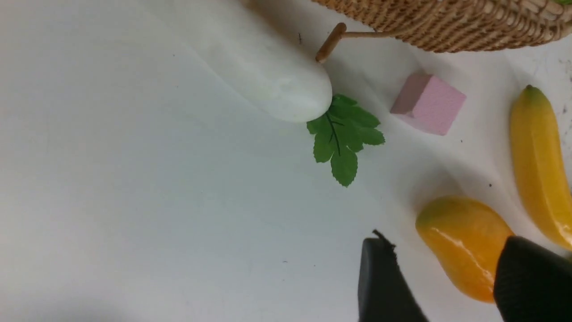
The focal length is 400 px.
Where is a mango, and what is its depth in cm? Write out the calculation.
Position in the image: (460, 241)
Opposite edges: (442, 267), (504, 221)
Apparent size = sqrt((504 - 442)^2 + (267 - 221)^2) = 77 px
Actual size: about 6.1 cm
Distance from the camera = focal length * actual size / apparent size = 400 * 6.1 / 77 = 31.7 cm
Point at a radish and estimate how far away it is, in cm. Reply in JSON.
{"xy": [268, 76], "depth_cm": 26.0}
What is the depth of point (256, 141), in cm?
31.5
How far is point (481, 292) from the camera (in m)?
0.330
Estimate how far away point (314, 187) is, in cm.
33.2
